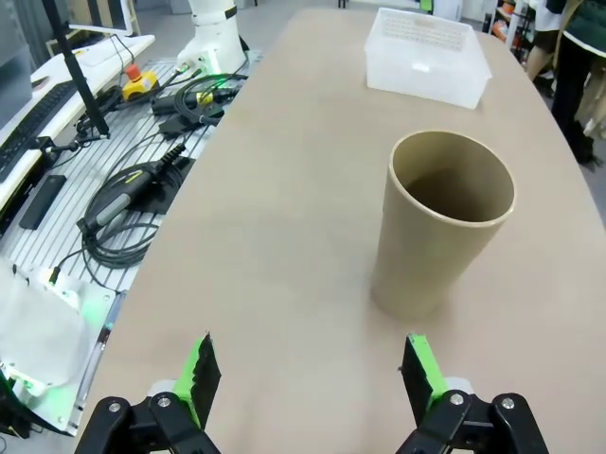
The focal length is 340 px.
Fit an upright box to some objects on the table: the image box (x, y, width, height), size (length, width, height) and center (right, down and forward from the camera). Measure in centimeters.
1. beige cup: [372, 131, 143, 189], [8.4, 8.4, 15.8], [9.8, 1.3, 26.0] cm

